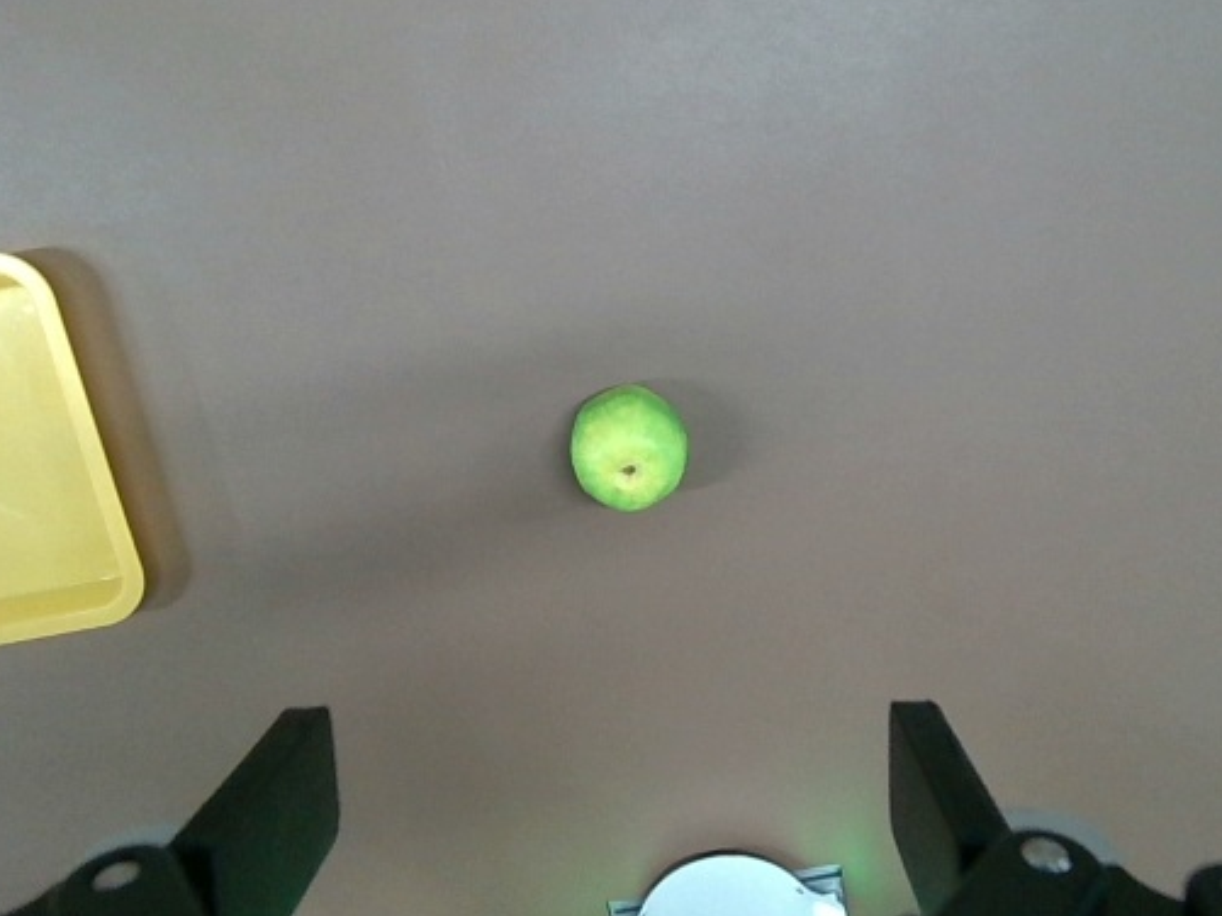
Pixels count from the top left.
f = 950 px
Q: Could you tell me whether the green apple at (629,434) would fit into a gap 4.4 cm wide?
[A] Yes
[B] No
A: B
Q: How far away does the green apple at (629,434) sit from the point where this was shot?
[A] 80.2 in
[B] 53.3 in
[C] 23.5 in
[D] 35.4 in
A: C
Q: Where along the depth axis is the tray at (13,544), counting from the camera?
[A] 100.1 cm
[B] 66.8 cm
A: B
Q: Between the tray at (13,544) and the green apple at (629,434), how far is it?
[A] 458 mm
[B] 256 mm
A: A
